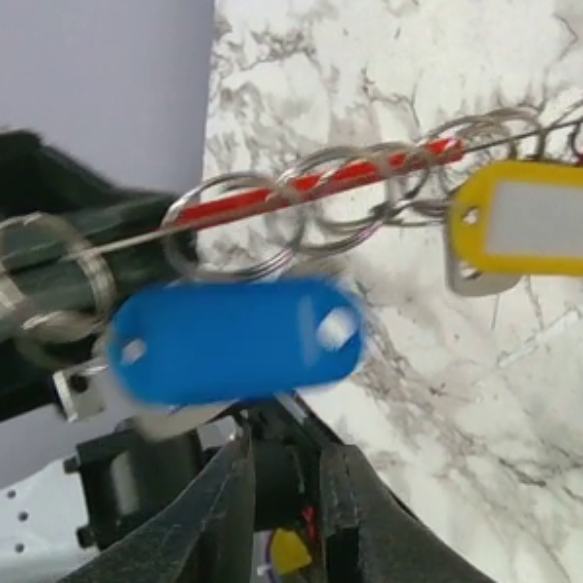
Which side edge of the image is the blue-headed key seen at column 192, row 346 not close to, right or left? right
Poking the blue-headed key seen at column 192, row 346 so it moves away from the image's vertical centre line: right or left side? right
